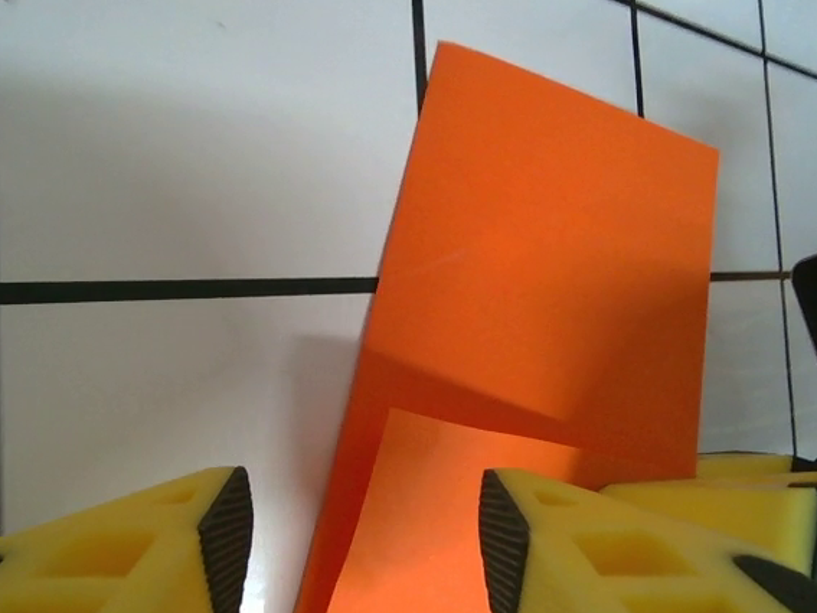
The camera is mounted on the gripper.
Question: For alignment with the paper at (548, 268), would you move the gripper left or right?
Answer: Right!

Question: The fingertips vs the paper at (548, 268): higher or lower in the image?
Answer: In the image, the fingertips appear lower than the paper at (548, 268).

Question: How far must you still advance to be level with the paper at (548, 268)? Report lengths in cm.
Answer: It's 8.9 cm.

